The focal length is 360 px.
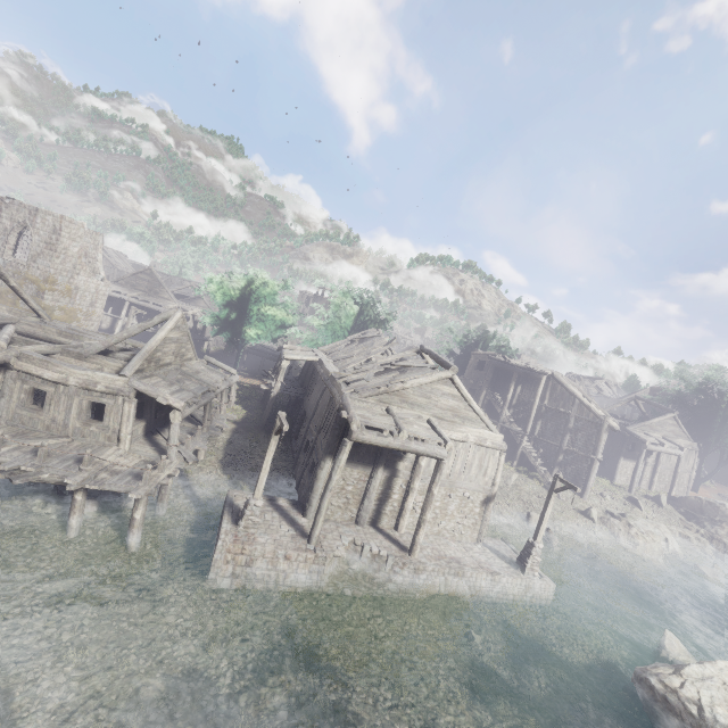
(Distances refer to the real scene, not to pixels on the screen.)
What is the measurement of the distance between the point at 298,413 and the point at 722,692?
23.0 m

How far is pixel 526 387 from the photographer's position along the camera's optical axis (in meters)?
33.8

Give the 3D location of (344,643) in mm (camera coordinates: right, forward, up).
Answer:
(-667, 12195, -9356)

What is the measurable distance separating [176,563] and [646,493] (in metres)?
40.0

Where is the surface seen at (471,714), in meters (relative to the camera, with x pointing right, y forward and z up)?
(3.21, 10.87, -10.48)

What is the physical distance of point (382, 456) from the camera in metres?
17.2

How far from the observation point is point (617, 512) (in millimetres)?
28812

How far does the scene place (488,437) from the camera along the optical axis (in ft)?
62.8

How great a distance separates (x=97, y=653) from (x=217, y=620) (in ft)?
10.4

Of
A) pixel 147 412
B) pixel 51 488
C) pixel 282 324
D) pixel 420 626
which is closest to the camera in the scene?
pixel 420 626

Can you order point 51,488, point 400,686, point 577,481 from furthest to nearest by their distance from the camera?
point 577,481
point 51,488
point 400,686

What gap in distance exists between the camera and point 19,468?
13.1m

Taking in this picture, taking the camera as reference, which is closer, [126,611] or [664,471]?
[126,611]

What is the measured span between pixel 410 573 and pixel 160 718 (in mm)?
9597

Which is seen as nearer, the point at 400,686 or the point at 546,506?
the point at 400,686

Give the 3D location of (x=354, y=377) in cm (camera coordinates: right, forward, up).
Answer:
(-50, 1881, -68)

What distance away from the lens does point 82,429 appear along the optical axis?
50.8 feet

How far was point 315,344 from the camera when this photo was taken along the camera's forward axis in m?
35.4

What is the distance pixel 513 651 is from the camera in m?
13.9

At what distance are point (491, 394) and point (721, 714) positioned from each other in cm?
2544

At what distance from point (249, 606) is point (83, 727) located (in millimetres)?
5062

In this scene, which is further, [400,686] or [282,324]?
[282,324]

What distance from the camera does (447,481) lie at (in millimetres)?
18766
